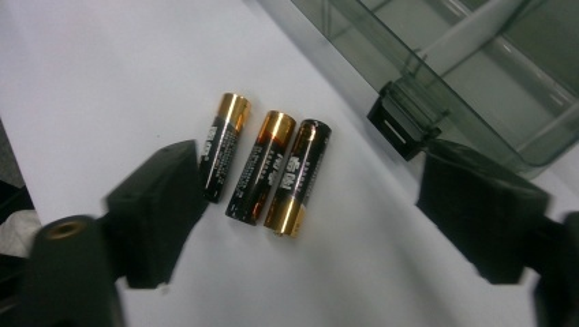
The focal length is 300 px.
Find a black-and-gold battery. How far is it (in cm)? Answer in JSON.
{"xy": [266, 156], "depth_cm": 12.3}
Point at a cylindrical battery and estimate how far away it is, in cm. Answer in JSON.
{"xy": [286, 213], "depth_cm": 11.8}
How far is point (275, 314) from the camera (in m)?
0.118
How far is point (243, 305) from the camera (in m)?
0.120
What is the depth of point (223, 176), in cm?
12.6
